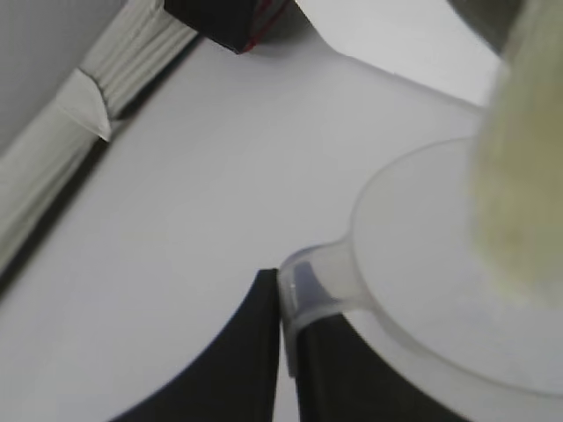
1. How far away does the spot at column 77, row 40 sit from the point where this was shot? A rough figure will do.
67 centimetres.
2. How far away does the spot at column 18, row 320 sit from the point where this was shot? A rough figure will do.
58 centimetres.
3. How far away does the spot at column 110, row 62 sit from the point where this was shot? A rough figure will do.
67 centimetres.
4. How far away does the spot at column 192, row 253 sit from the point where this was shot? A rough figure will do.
49 centimetres.
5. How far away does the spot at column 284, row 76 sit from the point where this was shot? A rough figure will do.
56 centimetres.
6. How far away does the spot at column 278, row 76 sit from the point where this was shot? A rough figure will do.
57 centimetres.
